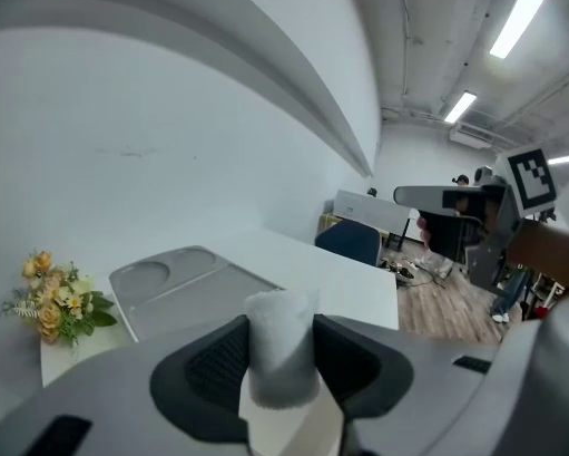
The spot at pixel (273, 177) is how far from the camera?
[A] 77.5 cm [B] 54.2 cm
=> [A] 77.5 cm
please estimate depth for the spot at pixel (257, 223)
[A] 275.6 cm [B] 521.1 cm [C] 145.8 cm [D] 77.1 cm
=> [D] 77.1 cm
Between the spot at pixel (394, 243) and the spot at pixel (379, 292), what's the distance?
[A] 373.3 cm [B] 181.8 cm
=> [A] 373.3 cm
the depth at the spot at pixel (379, 292)?
[A] 184.9 cm [B] 20.1 cm [C] 88.3 cm [D] 42.2 cm
=> [D] 42.2 cm
